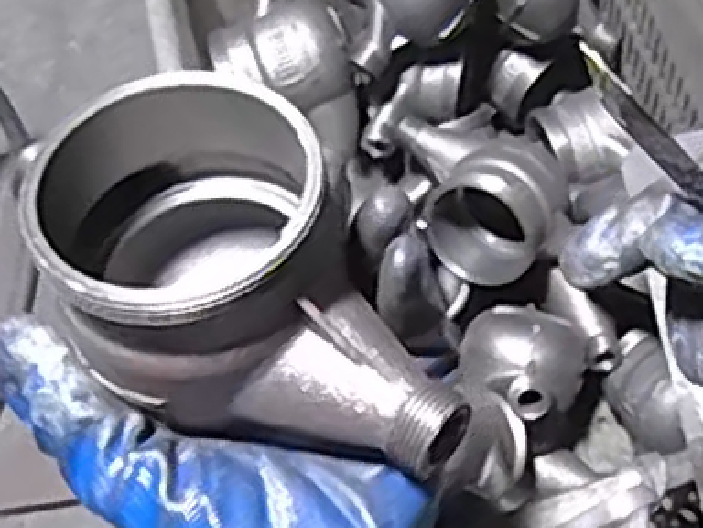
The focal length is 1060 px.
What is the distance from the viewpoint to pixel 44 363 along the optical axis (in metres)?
0.307

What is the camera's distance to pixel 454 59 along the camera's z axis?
2.461ft

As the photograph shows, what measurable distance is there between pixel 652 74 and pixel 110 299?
1.858ft

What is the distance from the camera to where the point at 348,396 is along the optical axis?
290 millimetres

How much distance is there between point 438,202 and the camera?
0.716 m

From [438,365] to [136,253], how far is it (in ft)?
0.332

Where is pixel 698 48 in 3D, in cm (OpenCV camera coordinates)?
(21.1, -13.1, 62.4)

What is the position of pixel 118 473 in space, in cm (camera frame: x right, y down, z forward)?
(-6.3, 5.7, 30.1)

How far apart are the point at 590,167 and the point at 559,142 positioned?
1.14 inches

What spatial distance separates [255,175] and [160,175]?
1.14 inches

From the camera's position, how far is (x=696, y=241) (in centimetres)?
28.3

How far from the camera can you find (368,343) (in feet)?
0.969

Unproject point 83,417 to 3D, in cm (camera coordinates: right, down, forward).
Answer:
(-7.2, 4.2, 30.3)

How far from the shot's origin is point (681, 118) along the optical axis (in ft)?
2.318

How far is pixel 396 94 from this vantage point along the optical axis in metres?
0.760

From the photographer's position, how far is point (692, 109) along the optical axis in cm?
67.6
